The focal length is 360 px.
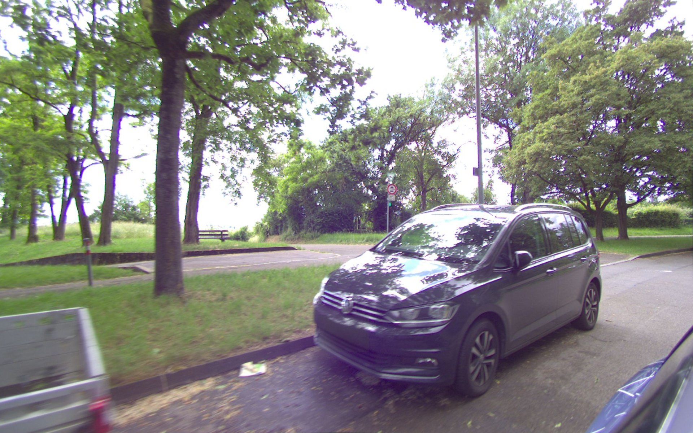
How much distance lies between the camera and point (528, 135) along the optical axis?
1696cm

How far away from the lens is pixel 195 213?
17.1 meters

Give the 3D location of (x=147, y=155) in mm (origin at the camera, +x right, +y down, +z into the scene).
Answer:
(-12567, -3540, 23190)

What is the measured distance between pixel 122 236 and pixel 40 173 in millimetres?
6378

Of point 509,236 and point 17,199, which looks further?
point 17,199

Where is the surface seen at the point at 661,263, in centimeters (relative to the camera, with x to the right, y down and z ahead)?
(982, 151, 1100)

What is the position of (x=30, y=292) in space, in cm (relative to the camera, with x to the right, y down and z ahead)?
(-597, 147, 685)

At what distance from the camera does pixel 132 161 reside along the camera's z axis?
93.7 ft

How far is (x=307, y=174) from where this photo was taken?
1203 inches

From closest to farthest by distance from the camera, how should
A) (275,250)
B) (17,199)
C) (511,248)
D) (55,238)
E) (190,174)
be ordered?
(511,248) → (275,250) → (190,174) → (55,238) → (17,199)

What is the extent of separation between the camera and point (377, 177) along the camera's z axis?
2794 cm

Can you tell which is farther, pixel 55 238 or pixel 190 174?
pixel 55 238

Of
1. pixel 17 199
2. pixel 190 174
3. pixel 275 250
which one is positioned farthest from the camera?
pixel 17 199

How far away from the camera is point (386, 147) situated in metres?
28.9

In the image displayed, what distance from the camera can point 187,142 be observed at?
17314 mm

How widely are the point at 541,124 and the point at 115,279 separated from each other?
17536mm

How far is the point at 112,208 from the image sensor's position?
54.1 metres

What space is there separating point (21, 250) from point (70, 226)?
6.91 meters

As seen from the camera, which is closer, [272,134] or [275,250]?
[272,134]

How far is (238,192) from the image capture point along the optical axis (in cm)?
1838

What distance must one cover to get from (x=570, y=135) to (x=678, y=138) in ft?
15.5

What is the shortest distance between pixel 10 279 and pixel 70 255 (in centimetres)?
1115

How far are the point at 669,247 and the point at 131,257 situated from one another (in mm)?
22755
